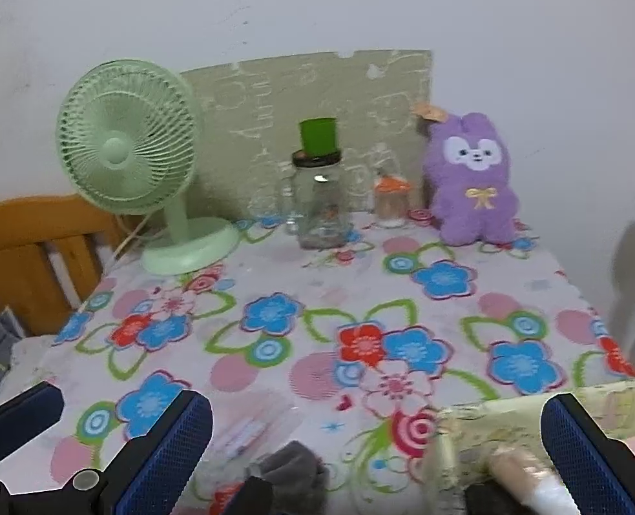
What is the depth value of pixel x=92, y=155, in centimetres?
45 centimetres.
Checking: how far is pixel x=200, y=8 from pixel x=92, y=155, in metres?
0.31 metres.
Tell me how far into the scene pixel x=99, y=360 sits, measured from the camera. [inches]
17 inches.
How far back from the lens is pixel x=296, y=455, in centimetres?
25 centimetres.
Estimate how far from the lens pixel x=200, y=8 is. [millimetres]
551 millimetres.
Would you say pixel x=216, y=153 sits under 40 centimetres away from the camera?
Nope.
